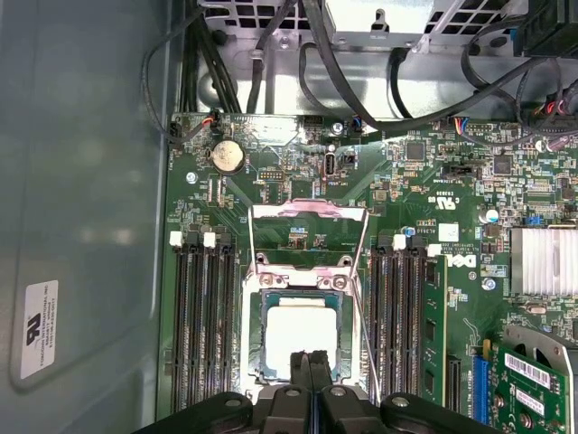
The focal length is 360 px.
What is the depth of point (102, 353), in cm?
16.4
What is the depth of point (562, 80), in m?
0.22
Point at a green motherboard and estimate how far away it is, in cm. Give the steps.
Position in the image: (444, 198)
Endpoints: (163, 265), (512, 273)
Size in the image = sqrt((512 - 163)**2 + (273 - 265)**2) = 349 px
Actual size ~ 22.6 cm
Distance from the camera = focal length * actual size / size in the image = 360 * 22.6 / 349 = 23.3 cm
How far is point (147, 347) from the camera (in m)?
0.22
